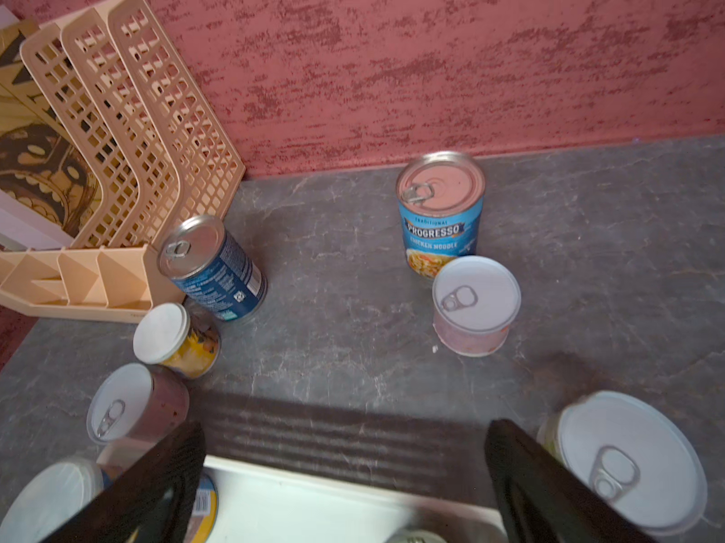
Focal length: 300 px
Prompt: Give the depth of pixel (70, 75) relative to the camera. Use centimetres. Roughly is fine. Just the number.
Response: 42

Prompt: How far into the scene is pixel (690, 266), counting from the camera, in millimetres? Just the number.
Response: 331

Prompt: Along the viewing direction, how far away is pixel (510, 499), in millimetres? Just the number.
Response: 86

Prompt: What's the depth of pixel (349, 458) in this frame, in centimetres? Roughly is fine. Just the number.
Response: 30

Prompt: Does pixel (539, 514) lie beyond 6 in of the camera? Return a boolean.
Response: false

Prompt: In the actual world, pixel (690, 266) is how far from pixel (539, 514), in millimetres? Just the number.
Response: 388

